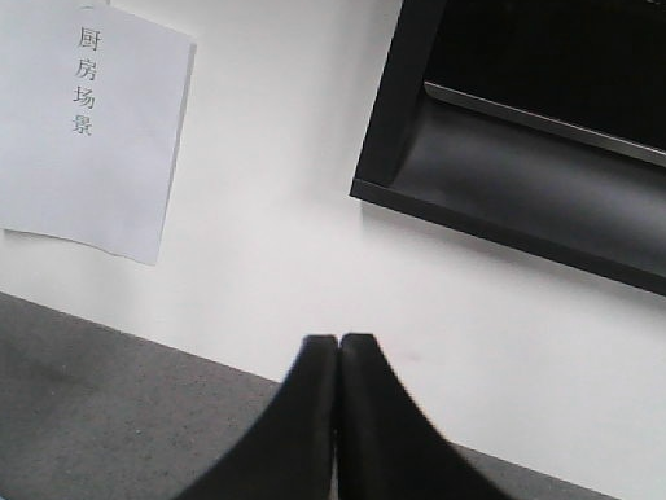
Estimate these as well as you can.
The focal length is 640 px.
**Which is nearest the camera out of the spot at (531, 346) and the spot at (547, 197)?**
The spot at (547, 197).

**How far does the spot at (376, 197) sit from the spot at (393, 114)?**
83 millimeters.

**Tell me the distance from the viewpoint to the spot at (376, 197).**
608 millimeters.

